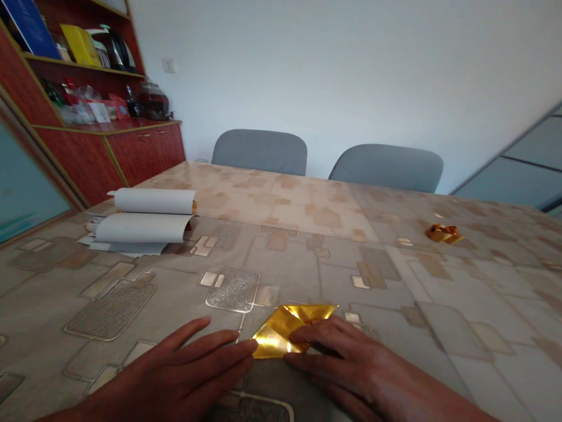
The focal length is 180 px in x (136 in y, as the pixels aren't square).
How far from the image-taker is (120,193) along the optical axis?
0.895 ft

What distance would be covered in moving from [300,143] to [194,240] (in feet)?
2.246

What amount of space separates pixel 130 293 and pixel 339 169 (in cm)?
78.5

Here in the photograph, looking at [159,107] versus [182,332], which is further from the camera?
[159,107]

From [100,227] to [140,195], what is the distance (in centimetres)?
8.1

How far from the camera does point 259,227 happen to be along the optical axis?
1.333ft

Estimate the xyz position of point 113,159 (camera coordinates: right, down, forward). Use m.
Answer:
(-0.968, -0.399, 0.952)

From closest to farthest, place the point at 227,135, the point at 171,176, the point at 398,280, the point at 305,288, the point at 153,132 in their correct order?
the point at 305,288 < the point at 398,280 < the point at 171,176 < the point at 227,135 < the point at 153,132

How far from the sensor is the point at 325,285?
30.5cm

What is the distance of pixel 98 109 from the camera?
0.972 m

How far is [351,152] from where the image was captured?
0.746m

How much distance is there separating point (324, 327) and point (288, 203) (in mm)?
366

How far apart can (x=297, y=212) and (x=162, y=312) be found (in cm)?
36.7

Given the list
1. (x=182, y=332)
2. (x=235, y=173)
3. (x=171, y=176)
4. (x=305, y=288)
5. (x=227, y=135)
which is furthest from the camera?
(x=227, y=135)

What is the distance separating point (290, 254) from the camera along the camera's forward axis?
1.153 ft

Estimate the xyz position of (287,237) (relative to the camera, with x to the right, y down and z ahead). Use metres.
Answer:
(0.011, 0.074, 0.392)

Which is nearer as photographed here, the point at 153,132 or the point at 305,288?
the point at 305,288

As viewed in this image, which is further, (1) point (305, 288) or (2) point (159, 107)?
(2) point (159, 107)

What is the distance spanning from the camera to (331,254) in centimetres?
37.4

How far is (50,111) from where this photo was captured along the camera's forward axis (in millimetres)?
772

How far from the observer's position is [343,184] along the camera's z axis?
2.387ft

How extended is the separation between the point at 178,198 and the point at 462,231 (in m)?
0.681

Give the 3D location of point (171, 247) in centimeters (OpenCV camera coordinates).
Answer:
(-19.8, 8.8, 31.4)
